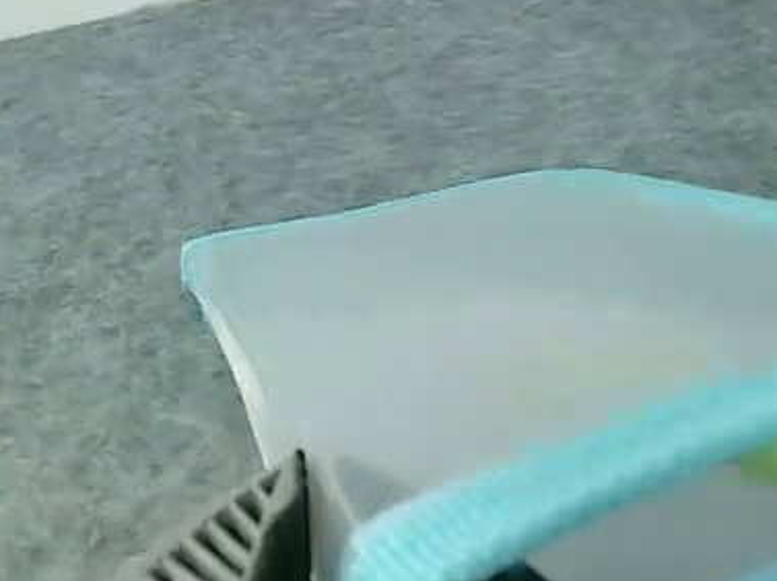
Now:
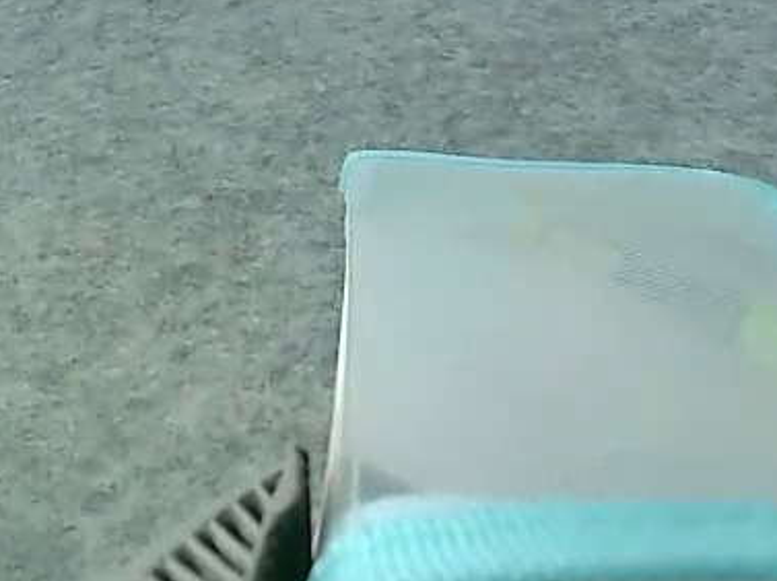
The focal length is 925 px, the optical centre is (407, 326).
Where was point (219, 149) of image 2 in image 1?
[1, 253]
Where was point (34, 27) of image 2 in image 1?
out of view
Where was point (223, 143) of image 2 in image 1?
[5, 245]
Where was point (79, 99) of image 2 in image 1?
out of view
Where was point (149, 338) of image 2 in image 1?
out of view
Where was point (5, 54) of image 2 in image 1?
out of view
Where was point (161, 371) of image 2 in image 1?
out of view
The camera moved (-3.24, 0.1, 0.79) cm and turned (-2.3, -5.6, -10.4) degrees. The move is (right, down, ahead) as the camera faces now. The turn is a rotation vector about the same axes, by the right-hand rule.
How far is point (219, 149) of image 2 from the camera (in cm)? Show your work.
Match in image 1: (1, 253)
Lens distortion: small
With the camera's turn undone = (1, 253) rotated by (2.3, 5.6, 10.4) degrees = (125, 157)
Shift in x = 125 - 219 = -94 px
Pixels from centre = 125 - 407 = -282 px
Depth = (focal length * move right - pixels from centre * move ahead) / shift = (925 * (-3.24) - (-282) * 0.79) / (-94) = (-2997 - (-222.78)) / (-94) = -2774.22 / (-94) = 29.5 cm
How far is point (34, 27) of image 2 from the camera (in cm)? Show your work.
Match in image 1: out of view, so can't triangulate
Estimated depth ≈ 33.9 cm
